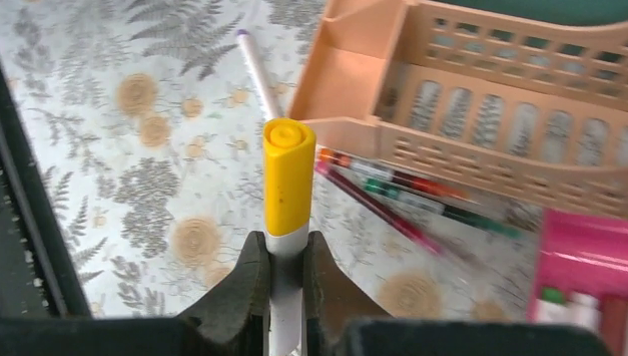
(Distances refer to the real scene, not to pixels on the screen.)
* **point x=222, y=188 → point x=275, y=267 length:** 25 cm
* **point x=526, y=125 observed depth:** 33 cm
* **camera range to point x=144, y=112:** 38 cm
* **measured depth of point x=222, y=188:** 35 cm
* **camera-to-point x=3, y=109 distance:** 40 cm
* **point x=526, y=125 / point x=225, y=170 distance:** 23 cm
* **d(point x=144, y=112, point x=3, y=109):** 15 cm
